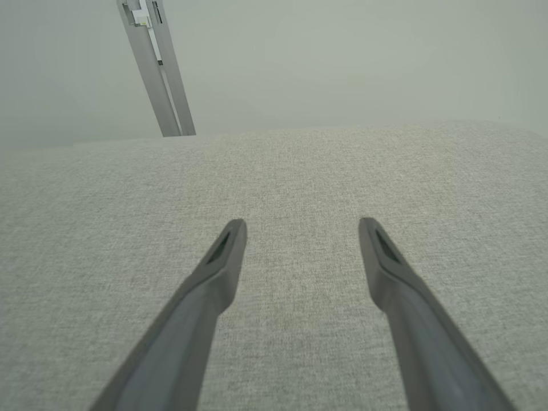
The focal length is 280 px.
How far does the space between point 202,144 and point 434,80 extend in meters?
0.52

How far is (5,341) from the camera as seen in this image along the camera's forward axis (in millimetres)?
144

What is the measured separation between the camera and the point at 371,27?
51.7 cm

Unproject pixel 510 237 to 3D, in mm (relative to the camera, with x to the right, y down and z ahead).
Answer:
(153, 21, 171)

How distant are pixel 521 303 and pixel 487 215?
0.07 m

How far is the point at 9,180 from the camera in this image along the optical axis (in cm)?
28.4

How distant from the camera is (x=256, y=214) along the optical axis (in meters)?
0.20

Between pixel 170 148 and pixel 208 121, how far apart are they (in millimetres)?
343

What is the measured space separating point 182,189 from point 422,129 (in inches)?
10.60

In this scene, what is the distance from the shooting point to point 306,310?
0.470 ft

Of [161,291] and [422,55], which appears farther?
[422,55]

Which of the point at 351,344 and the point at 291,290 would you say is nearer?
the point at 351,344

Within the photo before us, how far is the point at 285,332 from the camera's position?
136mm

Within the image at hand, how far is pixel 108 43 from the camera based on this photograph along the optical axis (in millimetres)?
547

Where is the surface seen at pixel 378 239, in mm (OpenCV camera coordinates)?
(35, 11, 92)

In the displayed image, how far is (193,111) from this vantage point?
0.63 m

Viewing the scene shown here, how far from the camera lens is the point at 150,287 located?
0.16 meters

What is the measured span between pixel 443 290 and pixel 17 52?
798 mm

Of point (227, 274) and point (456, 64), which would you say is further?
point (456, 64)

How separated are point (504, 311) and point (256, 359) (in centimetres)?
12.6

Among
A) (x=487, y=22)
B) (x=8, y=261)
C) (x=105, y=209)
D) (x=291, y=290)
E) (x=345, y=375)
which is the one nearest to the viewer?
(x=345, y=375)

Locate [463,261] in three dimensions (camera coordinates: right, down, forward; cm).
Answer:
(11.2, 3.3, 15.9)

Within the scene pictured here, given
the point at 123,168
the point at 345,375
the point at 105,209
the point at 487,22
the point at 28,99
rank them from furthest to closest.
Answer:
the point at 28,99 → the point at 487,22 → the point at 123,168 → the point at 105,209 → the point at 345,375
